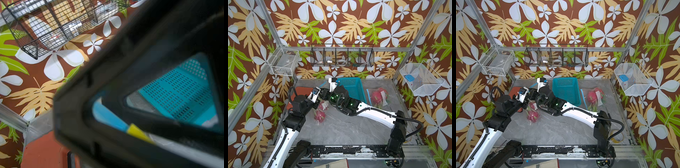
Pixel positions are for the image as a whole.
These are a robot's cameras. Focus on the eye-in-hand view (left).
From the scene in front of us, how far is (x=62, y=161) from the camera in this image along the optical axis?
1.198 ft

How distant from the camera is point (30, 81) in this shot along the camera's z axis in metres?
0.522

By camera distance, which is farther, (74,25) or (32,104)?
(32,104)

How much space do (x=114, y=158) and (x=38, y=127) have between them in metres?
0.647

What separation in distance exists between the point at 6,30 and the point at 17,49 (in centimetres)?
6.5

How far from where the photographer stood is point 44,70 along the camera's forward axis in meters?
0.525

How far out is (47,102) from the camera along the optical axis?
0.618 metres

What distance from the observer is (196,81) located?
17.71 inches

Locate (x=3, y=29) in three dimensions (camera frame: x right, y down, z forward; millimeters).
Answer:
(-366, -174, 385)

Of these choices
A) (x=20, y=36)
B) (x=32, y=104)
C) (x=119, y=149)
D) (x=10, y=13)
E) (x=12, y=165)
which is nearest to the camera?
(x=119, y=149)

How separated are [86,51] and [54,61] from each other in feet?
0.488

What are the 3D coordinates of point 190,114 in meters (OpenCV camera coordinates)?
(0.248, 0.088, 0.384)

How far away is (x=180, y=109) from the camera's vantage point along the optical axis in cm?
40.3

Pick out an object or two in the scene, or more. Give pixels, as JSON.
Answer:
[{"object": "zip strip", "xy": [107, 114]}]

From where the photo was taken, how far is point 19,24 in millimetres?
386

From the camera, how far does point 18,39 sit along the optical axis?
414 millimetres

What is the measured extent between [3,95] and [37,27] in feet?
1.027

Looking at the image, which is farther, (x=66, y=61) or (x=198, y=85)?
(x=66, y=61)
